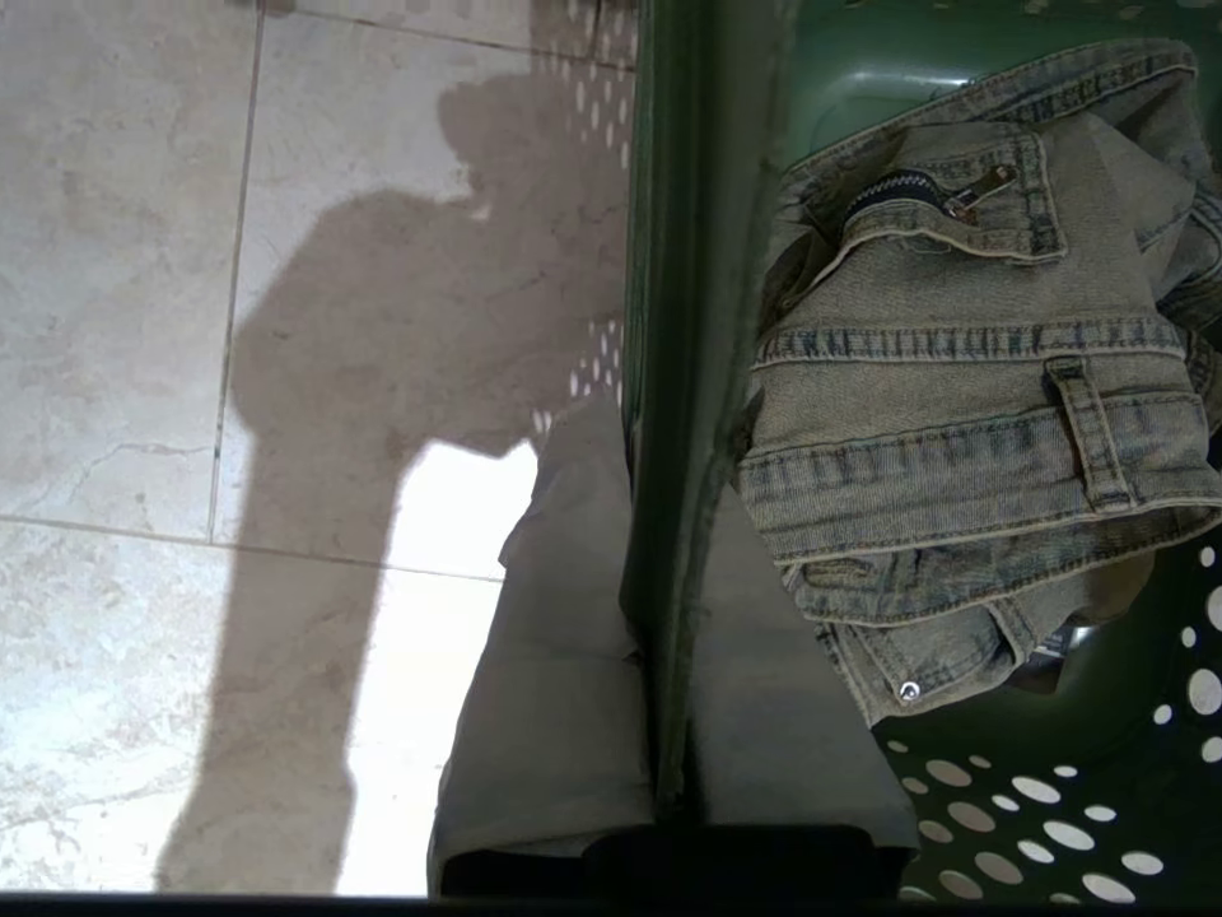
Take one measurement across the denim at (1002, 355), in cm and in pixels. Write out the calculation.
Physical span: about 21.4 cm
Edge pixels: (897, 118), (1116, 613)
Apparent span = sqrt((1116 - 897)^2 + (613 - 118)^2) = 541 px
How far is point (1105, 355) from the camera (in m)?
0.276
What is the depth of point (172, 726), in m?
0.577
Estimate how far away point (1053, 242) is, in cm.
28.7
